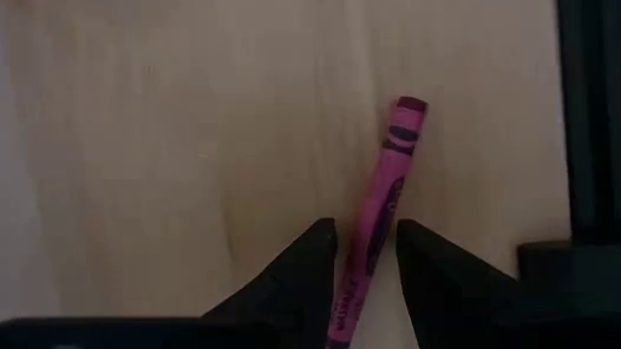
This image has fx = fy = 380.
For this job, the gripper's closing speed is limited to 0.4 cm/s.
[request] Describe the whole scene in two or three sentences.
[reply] A pink crayon with dark markings lies at a slant on a pale, wood-like surface. Two black gripper fingers reach in from the bottom, one on either side of it. More dark structure shows along the right edge, and the lighting is dim.
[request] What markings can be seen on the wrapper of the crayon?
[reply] The wrapper has dark bands near one end, a dark oval along its middle and dark lettering.
[request] What is the distance between the camera and pixel (158, 269)? Answer in a sentence.
[reply] It's roughly 10.3 cm from the lens.
[request] The point seen at (596, 93) and pixel (158, 269): distance? Answer in a sentence.
[reply] That's roughly 12.8 cm.
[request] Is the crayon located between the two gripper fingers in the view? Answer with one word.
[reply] Yes
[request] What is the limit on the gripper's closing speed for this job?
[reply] The gripper's closing speed is limited to 0.4 cm/s.
[request] how far away is the point seen at (596, 93) from the camera in this shot
Tell me briefly.
[reply] Roughly 10.0 cm from the viewpoint.
[request] depth of the pink-magenta crayon seen at (384, 183)
Tell me briefly.
[reply] Roughly 9.7 cm from the viewpoint.
